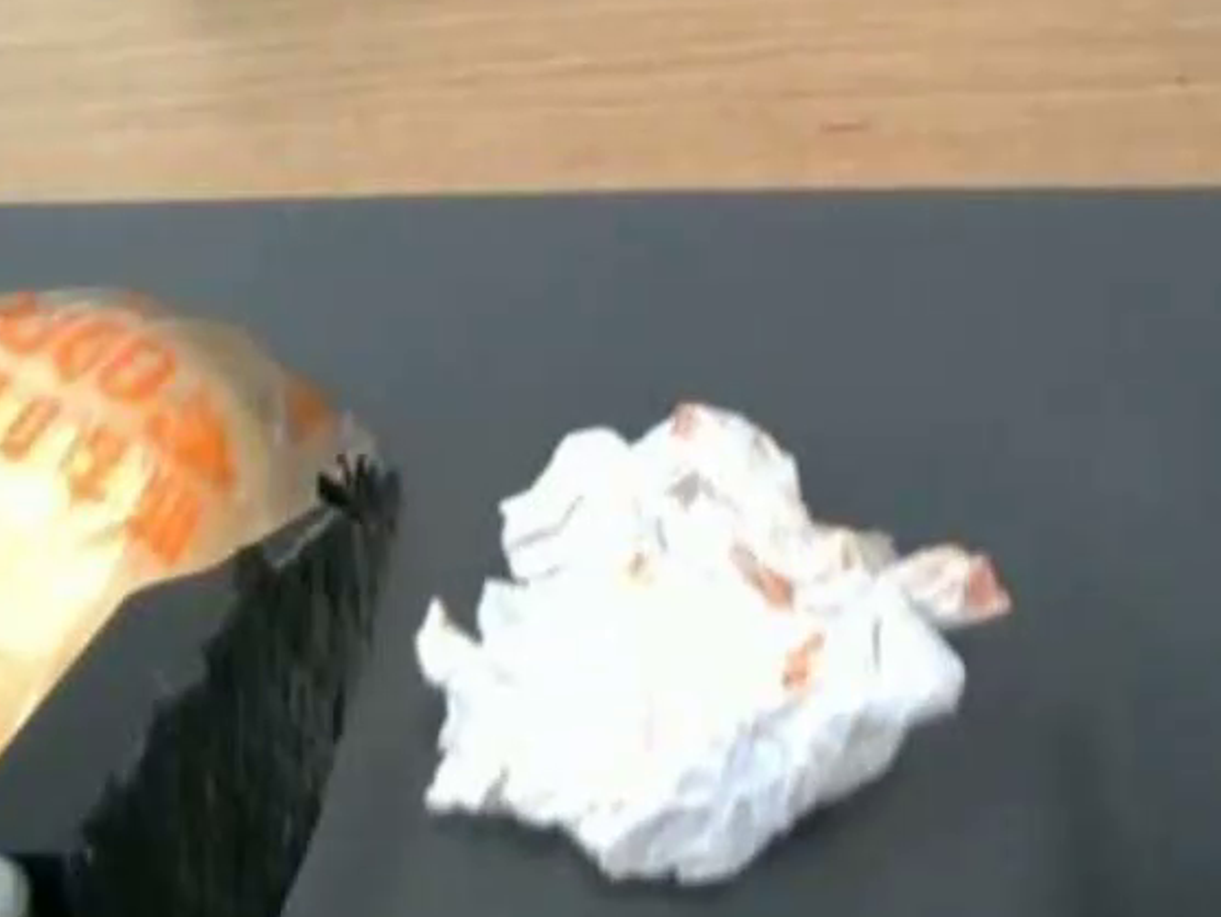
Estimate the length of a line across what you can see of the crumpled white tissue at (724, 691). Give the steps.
Real size ≈ 6.5 cm
Edges: (507, 566), (875, 779)
Size in the image = sqrt((875 - 507)^2 + (779 - 566)^2) = 425 px
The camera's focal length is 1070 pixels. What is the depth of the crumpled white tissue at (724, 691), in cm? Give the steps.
Depth = focal length * real size / size in the image = 1070 * 6.5 / 425 = 16.4 cm
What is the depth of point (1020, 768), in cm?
16.5
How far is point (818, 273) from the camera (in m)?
0.23
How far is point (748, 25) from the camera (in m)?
0.30
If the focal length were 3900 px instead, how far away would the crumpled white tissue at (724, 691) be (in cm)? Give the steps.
Depth = focal length * real size / size in the image = 3900 * 6.5 / 425 = 59.6 cm
